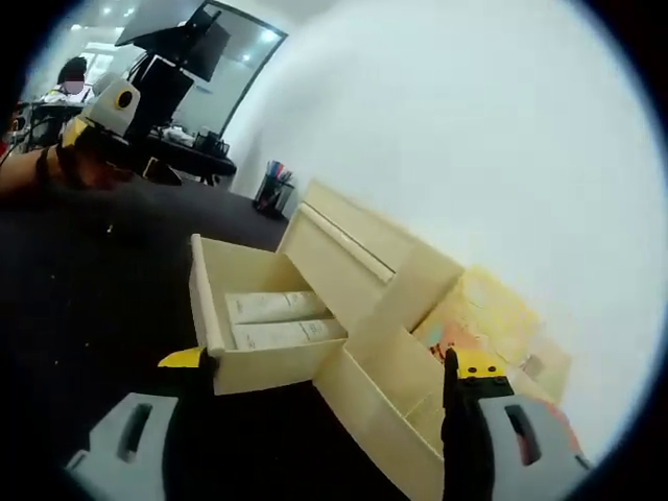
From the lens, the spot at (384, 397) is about 12 centimeters away.
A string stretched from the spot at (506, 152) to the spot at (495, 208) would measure 10 centimeters.
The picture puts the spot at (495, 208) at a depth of 26 centimeters.
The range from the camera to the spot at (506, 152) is 24 centimeters.
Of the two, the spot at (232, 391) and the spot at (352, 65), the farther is the spot at (352, 65).
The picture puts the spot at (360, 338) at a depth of 16 centimeters.
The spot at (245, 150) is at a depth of 112 centimeters.
